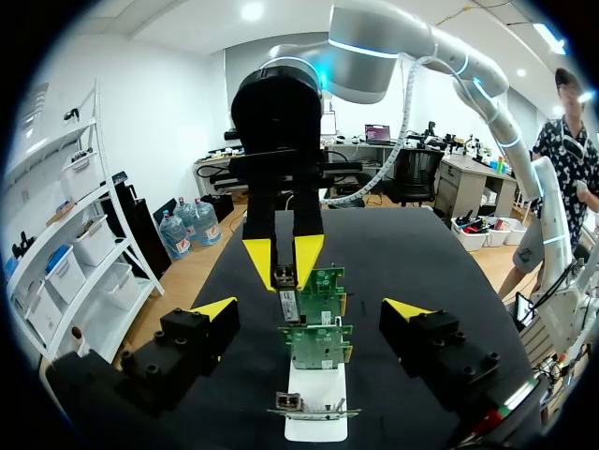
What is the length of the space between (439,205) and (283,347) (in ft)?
6.983

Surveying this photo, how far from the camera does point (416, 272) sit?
1.287 feet

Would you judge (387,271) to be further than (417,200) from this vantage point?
No

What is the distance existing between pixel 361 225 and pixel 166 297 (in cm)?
159.3

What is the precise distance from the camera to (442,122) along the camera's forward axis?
2.212m

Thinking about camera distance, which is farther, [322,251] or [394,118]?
[394,118]

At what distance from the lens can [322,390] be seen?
0.664 ft

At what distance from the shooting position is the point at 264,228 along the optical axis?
0.533ft

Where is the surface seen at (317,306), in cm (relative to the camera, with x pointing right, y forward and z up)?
(1.2, 25.4, -10.4)

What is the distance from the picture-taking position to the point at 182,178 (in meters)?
2.150

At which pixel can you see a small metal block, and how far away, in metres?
[283,277], 0.144 metres

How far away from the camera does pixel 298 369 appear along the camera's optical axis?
0.757 ft

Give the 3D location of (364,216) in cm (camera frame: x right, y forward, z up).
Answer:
(18.2, 62.5, 4.3)

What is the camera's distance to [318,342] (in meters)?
0.169

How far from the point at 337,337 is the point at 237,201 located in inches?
116.94

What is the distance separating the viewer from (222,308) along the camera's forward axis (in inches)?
3.50

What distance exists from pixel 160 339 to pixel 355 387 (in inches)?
10.52

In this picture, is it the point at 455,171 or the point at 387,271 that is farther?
the point at 455,171
